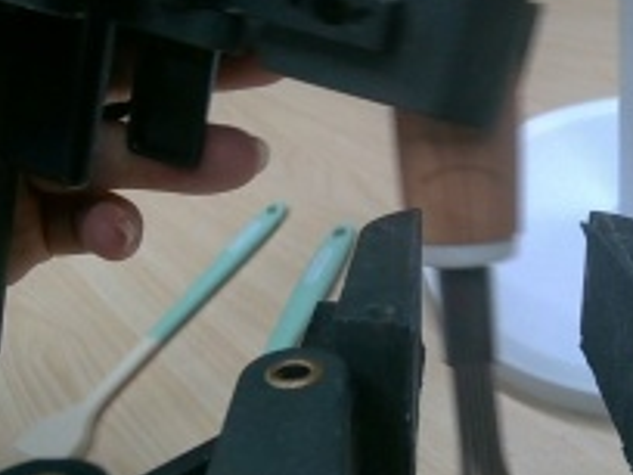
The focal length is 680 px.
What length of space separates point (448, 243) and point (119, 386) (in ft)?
0.803

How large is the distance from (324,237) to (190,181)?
185 millimetres

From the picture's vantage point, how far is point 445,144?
122mm

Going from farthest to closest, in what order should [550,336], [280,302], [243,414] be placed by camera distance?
[280,302] → [550,336] → [243,414]

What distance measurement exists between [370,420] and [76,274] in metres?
0.369

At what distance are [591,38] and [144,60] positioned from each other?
376mm

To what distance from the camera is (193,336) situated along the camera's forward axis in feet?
1.131

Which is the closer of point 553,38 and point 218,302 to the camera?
point 218,302

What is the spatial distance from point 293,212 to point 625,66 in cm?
21.0

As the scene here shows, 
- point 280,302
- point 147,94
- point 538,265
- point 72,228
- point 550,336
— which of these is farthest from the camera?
point 280,302

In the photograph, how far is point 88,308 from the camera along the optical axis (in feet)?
1.277

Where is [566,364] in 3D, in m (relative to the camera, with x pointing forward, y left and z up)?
(0.246, -0.095, -0.049)

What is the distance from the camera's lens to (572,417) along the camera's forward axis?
0.792 ft

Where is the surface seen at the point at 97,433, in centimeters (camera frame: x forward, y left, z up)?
(31.7, 9.2, -8.5)

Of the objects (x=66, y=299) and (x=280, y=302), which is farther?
(x=66, y=299)

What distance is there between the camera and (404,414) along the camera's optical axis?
74 millimetres

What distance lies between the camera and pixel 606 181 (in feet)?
1.040

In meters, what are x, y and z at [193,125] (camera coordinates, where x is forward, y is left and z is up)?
(0.179, 0.030, 0.028)

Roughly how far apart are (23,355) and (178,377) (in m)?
0.097

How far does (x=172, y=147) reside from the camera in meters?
0.181

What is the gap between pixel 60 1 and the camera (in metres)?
0.103

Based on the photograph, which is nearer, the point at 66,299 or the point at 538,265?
the point at 538,265

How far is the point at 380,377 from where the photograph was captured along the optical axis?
7.3cm
